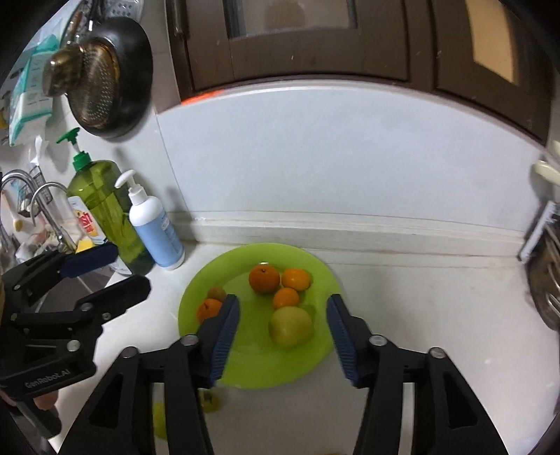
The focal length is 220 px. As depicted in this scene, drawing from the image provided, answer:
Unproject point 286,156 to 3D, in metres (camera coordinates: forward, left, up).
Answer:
(0.273, -0.005, 0.111)

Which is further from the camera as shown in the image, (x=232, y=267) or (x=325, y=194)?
(x=232, y=267)

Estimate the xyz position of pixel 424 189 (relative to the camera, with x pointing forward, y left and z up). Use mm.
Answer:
(260, -206, 75)

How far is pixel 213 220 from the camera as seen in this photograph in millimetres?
372

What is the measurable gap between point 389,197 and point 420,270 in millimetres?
131

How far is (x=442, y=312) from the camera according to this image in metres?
0.239

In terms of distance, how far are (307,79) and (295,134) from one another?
9.4 cm

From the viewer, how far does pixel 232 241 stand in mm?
380

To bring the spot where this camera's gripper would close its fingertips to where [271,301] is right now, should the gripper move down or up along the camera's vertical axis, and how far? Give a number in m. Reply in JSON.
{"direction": "down", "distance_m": 0.047}

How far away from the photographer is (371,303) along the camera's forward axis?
10.71 inches

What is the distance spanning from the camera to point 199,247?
389 mm

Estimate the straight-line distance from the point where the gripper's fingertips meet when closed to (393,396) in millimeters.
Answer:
89

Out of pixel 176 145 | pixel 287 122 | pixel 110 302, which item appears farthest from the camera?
pixel 176 145

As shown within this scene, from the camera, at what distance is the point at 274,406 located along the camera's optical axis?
0.615 ft

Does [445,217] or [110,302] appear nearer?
[110,302]

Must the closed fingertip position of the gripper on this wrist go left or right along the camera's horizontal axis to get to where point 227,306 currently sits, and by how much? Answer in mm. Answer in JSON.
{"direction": "left", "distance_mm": 31}

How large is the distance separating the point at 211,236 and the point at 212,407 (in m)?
0.287

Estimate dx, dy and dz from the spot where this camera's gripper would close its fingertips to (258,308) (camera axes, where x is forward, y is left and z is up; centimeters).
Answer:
(15.1, 3.4, -5.6)

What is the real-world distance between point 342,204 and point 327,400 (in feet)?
0.864

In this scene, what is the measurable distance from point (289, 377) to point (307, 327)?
0.061 meters

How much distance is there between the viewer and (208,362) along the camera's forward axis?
2.73 inches

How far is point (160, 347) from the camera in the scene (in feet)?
0.799

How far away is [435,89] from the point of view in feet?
0.662

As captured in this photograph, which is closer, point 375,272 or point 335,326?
point 335,326

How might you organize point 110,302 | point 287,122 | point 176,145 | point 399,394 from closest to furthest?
1. point 399,394
2. point 110,302
3. point 287,122
4. point 176,145

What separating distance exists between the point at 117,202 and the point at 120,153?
113 mm

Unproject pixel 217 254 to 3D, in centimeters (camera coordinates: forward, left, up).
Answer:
(37.3, 11.6, -2.4)
